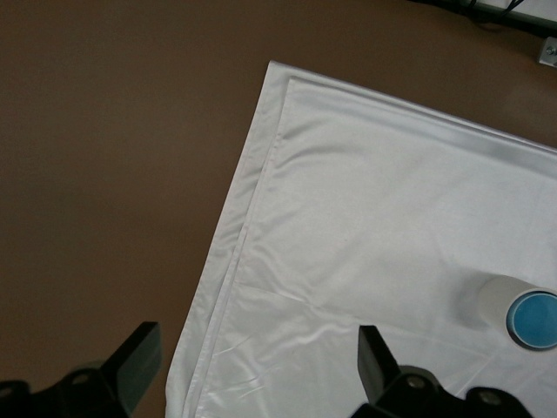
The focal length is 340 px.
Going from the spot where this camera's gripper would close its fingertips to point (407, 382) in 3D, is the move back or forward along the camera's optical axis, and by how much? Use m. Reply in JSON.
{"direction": "back", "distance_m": 0.060}

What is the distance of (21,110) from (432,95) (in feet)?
2.316

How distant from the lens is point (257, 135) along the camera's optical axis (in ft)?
1.845

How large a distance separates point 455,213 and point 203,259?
42.6 cm

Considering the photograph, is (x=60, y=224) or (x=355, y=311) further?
(x=60, y=224)

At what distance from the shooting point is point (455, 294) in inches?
21.62

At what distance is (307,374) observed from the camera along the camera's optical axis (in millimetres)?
576

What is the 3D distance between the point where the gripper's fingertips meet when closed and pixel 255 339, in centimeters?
44.6

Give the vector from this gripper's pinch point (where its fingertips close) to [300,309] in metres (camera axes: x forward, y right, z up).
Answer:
(0.407, 0.043, -0.102)

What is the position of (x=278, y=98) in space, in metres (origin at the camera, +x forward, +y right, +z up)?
(0.555, -0.004, 0.188)

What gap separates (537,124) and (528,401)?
449mm

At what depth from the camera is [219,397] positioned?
592 mm

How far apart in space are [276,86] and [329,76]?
0.088 meters

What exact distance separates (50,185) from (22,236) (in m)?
0.109

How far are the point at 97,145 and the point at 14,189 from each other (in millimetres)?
178

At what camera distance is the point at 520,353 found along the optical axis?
546mm

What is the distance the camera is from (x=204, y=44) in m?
0.563

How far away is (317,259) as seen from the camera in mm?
565

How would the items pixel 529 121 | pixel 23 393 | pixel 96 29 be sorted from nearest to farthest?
1. pixel 23 393
2. pixel 529 121
3. pixel 96 29

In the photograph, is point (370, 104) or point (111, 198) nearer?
point (370, 104)

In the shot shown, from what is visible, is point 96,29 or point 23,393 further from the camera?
point 96,29

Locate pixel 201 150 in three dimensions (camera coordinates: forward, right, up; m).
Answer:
(0.572, -0.135, 0.106)

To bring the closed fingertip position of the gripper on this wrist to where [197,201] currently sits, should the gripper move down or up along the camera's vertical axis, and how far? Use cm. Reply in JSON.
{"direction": "up", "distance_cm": 8.1}

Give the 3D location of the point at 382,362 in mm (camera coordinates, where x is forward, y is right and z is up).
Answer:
(118, 35, -53)

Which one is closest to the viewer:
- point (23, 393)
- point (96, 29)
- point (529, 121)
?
point (23, 393)

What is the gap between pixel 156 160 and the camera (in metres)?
0.580

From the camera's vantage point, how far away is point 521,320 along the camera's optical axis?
0.459 m
